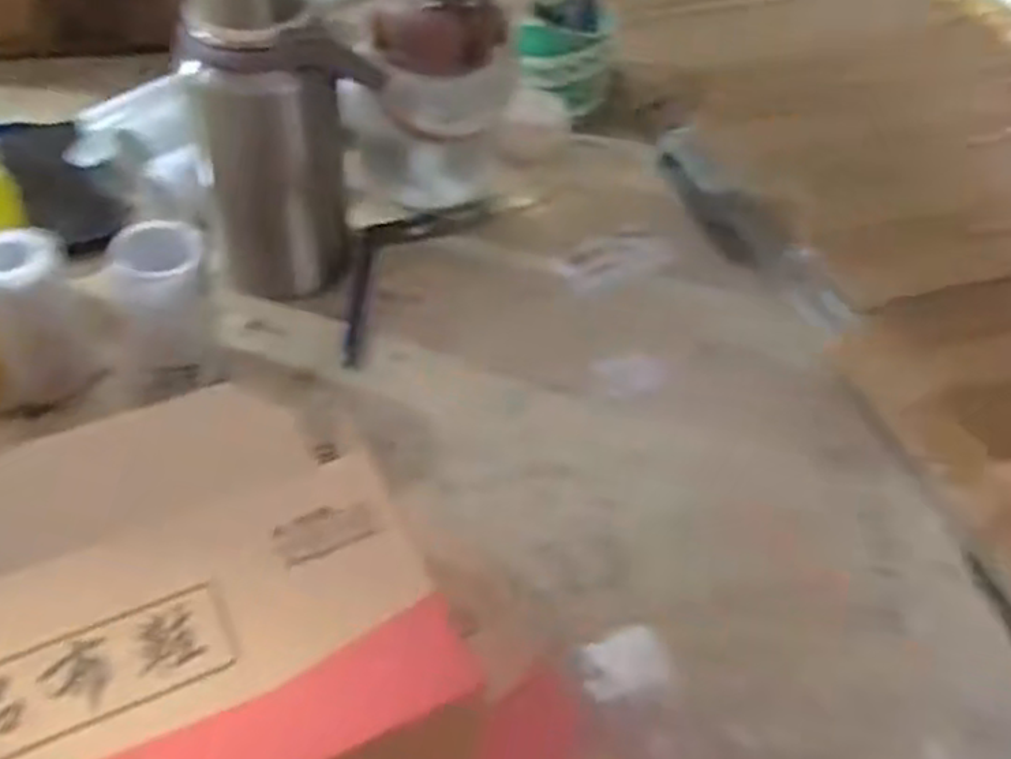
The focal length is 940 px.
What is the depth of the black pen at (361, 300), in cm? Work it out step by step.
Edges: (366, 232), (350, 371)
Actual size across the view ≈ 9.7 cm
Apparent size = √((366 - 350)² + (371 - 232)²) = 140 px
Distance = focal length · actual size / apparent size = 940 · 9.7 / 140 = 65.1 cm
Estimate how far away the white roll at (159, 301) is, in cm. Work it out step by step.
Edges: (152, 220), (167, 382)
Actual size across the view ≈ 9.8 cm
Apparent size = √((167 - 152)² + (382 - 220)²) = 163 px
Distance = focal length · actual size / apparent size = 940 · 9.8 / 163 = 56.5 cm
